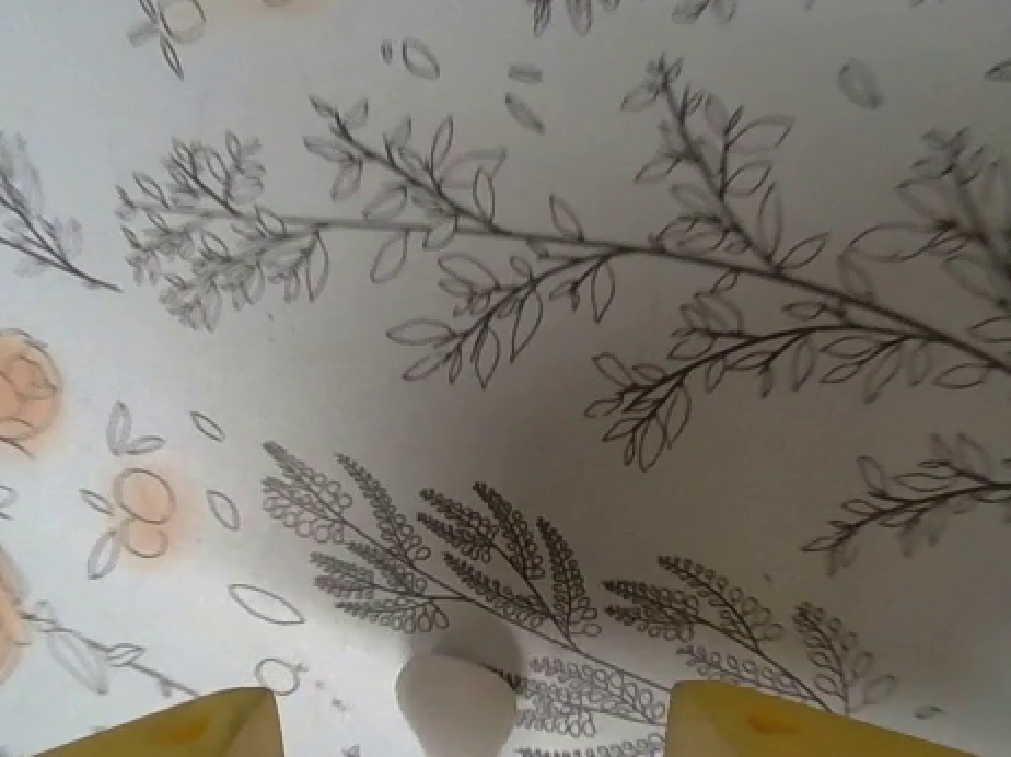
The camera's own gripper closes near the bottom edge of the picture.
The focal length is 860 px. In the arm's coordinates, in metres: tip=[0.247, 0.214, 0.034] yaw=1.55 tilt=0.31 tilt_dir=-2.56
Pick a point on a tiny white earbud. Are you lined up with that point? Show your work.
Tiny white earbud: pixel (458, 712)
Spot straight below the gripper: (503, 628)
Offset right in the image ~ -0.005 m
Offset up in the image ~ -0.008 m
Image right, in the arm's axes = (cos(yaw), sin(yaw)) = (cos(1.55), sin(1.55)) = (0.021, 1.000)
Image up, in the arm's axes = (-sin(yaw), cos(yaw)) = (-1.000, 0.021)
Move = offset right * image right + offset up * image up = -0.005 * (0.021, 1.000) + (-0.008) * (-1.000, 0.021) = (0.008, -0.005) m
Target = tip + move = (0.247, 0.214) + (0.008, -0.005) = (0.255, 0.209) m
Length of the move = sqrt(0.008**2 + (-0.005)**2) = 0.009 m
Lined up (within 0.02 m)? 0.009 < 0.02, so yes
